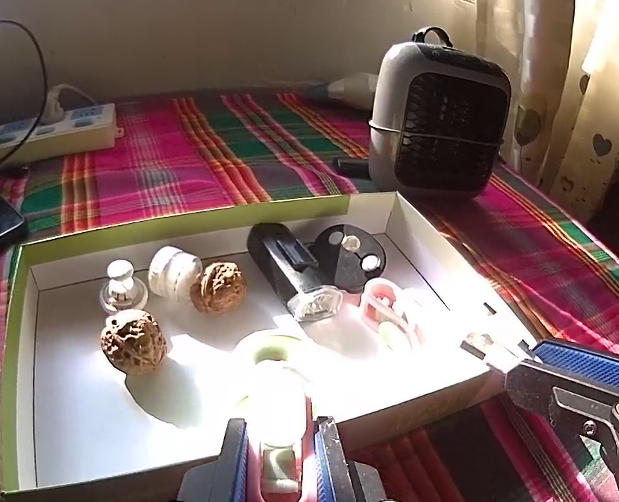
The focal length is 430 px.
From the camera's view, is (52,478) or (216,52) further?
(216,52)

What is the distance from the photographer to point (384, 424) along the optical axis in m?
0.161

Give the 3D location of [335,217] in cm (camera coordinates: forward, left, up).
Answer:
(28.0, -1.7, 2.2)

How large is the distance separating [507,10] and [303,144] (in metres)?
0.371

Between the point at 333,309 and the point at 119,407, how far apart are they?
122mm

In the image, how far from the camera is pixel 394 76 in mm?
302

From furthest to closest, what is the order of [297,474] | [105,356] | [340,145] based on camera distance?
[340,145] > [105,356] > [297,474]

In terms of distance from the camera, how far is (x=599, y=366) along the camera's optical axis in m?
0.128

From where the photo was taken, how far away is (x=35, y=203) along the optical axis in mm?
292

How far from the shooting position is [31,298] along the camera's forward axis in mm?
196

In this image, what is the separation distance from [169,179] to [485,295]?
0.248 metres

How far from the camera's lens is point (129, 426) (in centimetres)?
16.2

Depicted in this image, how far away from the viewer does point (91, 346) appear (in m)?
0.192

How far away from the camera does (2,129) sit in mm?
360

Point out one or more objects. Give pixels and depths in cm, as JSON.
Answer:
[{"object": "black flashlight", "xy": [290, 274], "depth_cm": 22.8}, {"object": "grey fan heater", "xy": [438, 122], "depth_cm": 32.1}]

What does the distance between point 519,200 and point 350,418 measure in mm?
365

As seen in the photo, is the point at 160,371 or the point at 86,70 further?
the point at 86,70

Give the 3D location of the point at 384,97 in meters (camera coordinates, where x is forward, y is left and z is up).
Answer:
(0.316, -0.059, 0.122)
